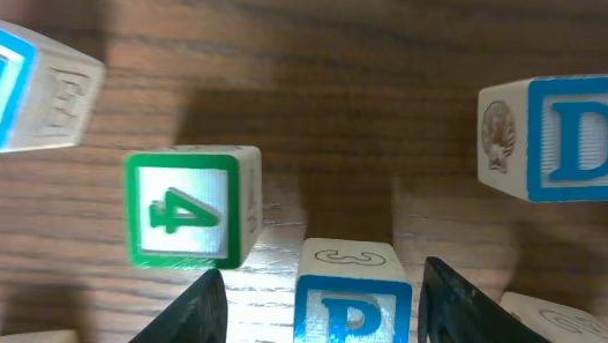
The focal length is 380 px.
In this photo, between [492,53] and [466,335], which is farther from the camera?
[492,53]

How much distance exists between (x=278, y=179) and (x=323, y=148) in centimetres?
1.8

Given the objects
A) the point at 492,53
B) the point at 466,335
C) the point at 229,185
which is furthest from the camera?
the point at 492,53

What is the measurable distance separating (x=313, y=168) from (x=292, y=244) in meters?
0.027

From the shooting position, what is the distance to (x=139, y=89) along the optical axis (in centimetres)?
12.4

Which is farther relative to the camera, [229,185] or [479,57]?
[479,57]

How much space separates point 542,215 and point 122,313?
0.484ft

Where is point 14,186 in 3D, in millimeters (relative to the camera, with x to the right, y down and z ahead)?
(-100, 5, 131)

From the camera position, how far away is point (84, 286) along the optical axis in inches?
5.27

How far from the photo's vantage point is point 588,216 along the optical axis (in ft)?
0.394

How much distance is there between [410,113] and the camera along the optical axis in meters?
0.120

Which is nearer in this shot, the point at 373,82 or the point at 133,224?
the point at 133,224

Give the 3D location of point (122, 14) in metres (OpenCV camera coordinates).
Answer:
(-0.059, -0.051, 0.122)

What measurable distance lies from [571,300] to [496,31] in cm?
9.3

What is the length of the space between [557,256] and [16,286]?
18.7cm

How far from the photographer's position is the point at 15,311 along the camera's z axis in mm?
137

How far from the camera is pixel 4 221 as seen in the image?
0.133m

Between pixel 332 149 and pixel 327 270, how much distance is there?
1.61 inches

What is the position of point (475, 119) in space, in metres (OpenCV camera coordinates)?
(0.056, -0.017, 0.119)

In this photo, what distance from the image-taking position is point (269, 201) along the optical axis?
0.413 ft

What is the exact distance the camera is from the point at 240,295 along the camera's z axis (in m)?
0.131

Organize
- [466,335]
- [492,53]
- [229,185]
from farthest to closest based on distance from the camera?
[492,53] → [229,185] → [466,335]

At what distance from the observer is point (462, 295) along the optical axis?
0.073 metres
